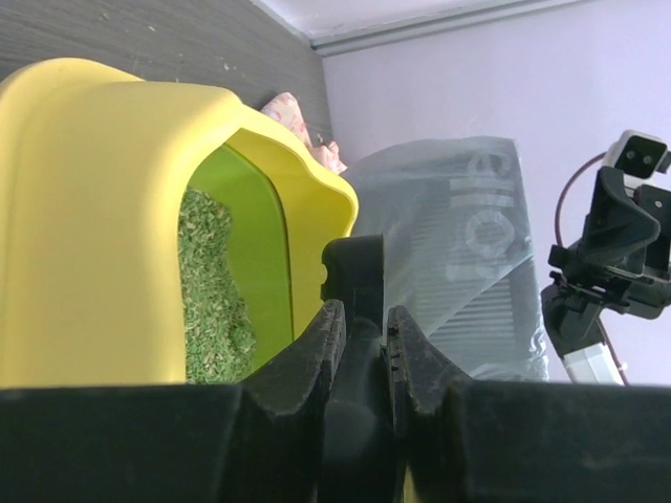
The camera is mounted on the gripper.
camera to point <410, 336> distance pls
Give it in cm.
10.4 cm.

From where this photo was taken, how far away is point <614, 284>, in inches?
19.5 in.

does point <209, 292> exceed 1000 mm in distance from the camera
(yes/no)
No.

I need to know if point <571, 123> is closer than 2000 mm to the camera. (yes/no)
Yes.

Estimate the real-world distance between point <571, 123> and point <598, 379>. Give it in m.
0.502 m.

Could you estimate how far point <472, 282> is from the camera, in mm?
369 mm.

